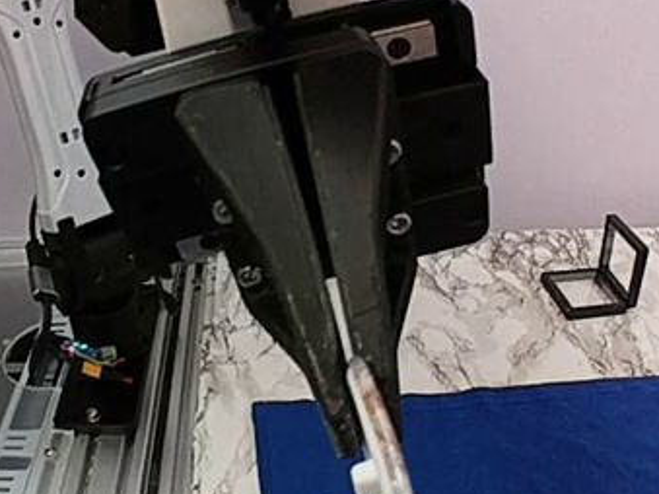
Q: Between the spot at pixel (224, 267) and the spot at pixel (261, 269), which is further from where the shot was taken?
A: spot at pixel (224, 267)
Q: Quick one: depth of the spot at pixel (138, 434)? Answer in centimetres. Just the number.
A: 49.0
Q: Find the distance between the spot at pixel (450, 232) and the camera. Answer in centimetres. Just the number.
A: 17.7
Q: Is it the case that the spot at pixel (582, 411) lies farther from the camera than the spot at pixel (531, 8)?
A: no
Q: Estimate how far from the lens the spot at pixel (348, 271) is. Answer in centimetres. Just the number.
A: 11.2
